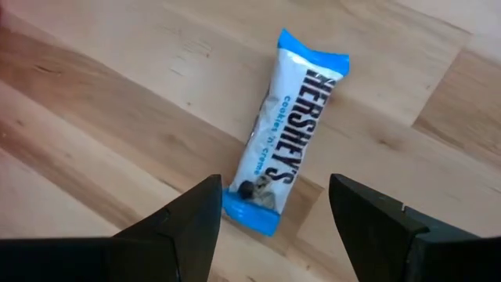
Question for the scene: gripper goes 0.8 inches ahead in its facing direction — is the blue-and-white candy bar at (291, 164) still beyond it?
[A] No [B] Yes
[A]
